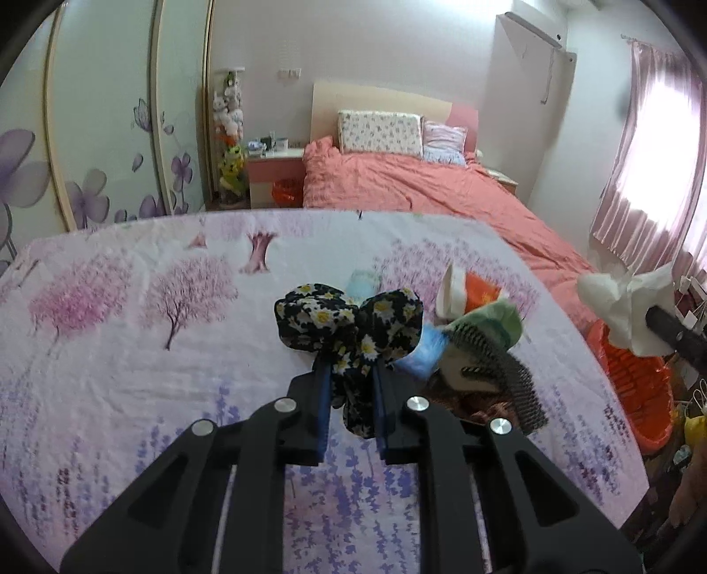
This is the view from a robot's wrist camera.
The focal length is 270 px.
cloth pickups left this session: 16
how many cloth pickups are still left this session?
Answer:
16 pickups
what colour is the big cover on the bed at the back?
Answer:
The bed cover is coral pink.
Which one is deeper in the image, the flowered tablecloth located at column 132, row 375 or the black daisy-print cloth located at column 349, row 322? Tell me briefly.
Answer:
Probably the flowered tablecloth.
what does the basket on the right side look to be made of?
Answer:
Orange plastic
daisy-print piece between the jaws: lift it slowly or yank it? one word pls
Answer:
Slowly
